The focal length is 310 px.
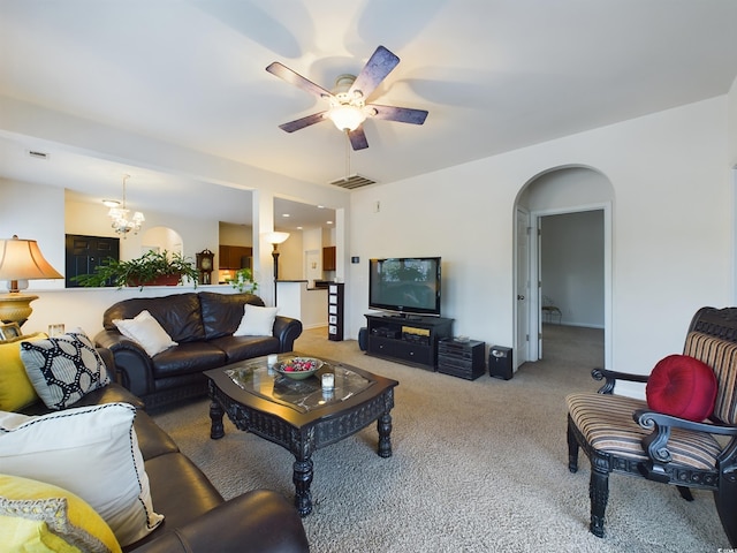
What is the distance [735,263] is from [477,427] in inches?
93.5

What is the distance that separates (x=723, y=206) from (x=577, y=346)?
307 cm

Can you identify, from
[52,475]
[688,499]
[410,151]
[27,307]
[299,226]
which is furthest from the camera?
[299,226]

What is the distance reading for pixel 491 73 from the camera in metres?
2.24

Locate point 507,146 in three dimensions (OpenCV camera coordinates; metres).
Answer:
(1.57, -1.47, 3.53)

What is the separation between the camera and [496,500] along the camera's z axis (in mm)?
1642

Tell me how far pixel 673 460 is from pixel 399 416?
168 centimetres

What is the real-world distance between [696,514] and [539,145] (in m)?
3.27

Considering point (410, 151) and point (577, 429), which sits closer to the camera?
point (577, 429)

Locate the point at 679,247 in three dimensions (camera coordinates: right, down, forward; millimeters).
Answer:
(2738, -258, 2736)

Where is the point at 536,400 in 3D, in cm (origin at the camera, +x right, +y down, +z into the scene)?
(157, 116, 292)

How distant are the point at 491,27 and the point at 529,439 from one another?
2.69m

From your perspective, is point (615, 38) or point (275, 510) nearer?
point (275, 510)

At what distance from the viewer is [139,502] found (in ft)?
2.70

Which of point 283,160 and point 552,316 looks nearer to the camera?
point 283,160

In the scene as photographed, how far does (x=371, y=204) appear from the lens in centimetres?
517

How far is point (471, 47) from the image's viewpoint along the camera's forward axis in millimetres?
1982

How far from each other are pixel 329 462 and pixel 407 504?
1.85ft

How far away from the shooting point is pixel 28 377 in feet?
5.26

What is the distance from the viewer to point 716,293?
8.46ft

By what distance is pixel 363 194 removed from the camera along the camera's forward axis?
5281 millimetres

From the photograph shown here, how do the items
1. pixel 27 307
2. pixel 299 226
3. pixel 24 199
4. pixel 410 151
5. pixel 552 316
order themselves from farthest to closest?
1. pixel 299 226
2. pixel 552 316
3. pixel 24 199
4. pixel 410 151
5. pixel 27 307

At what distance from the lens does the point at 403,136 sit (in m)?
3.23
